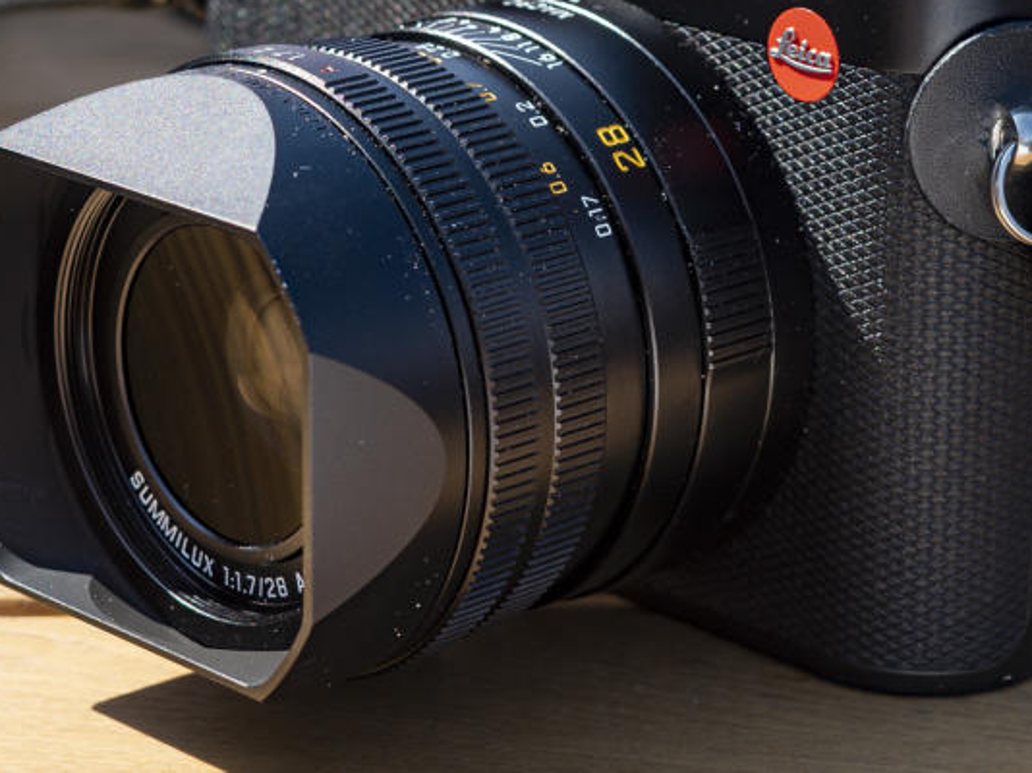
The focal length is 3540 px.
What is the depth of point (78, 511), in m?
0.390
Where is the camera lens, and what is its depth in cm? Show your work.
Pixel: (426, 327)
Edge pixels: (66, 437), (791, 211)
Apparent span = sqrt((791 - 66)**2 + (437 - 211)**2) = 759 px
Actual span ~ 8.0 cm
Distance = focal length * actual span / apparent span = 3540 * 8.0 / 759 = 37.3 cm
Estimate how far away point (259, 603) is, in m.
0.376
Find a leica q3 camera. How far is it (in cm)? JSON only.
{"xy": [551, 261], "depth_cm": 36.4}
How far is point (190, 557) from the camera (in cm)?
38.4
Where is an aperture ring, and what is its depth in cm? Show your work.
Pixel: (509, 375)
Edge pixels: (451, 74), (549, 584)
Apparent span = sqrt((549 - 451)**2 + (584 - 74)**2) = 519 px
Actual span ~ 5.3 cm
Distance = focal length * actual span / apparent span = 3540 * 5.3 / 519 = 36.2 cm
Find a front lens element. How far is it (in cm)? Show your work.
Pixel: (219, 383)
Edge pixels: (184, 225), (258, 545)
Apparent span = sqrt((258 - 184)**2 + (545 - 225)**2) = 328 px
Actual span ~ 3.5 cm
Distance = focal length * actual span / apparent span = 3540 * 3.5 / 328 = 37.8 cm
